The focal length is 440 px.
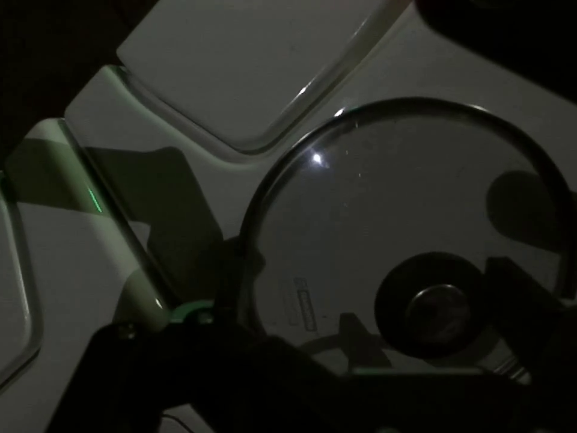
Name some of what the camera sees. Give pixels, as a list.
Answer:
- glass lid (354, 198)

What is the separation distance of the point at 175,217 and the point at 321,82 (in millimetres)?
121

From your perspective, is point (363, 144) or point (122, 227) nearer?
point (363, 144)

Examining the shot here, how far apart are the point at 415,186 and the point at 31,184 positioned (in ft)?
0.857

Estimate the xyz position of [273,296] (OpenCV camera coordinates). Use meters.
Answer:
(-0.009, 0.048, 0.264)

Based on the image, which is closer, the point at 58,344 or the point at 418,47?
the point at 418,47

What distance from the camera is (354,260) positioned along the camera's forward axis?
0.842ft

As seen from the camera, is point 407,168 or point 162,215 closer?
point 407,168

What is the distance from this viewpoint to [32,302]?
0.973 feet

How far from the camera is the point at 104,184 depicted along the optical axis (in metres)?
0.299

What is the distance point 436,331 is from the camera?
20.1cm

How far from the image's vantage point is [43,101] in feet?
4.074

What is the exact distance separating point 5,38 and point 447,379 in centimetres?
150.7

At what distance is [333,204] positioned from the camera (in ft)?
0.820

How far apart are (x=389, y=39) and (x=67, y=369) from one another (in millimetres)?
285

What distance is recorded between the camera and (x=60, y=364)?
0.943ft

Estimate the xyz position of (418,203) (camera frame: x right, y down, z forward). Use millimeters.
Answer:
(72, -7, 246)

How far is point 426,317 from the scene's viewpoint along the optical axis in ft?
0.653
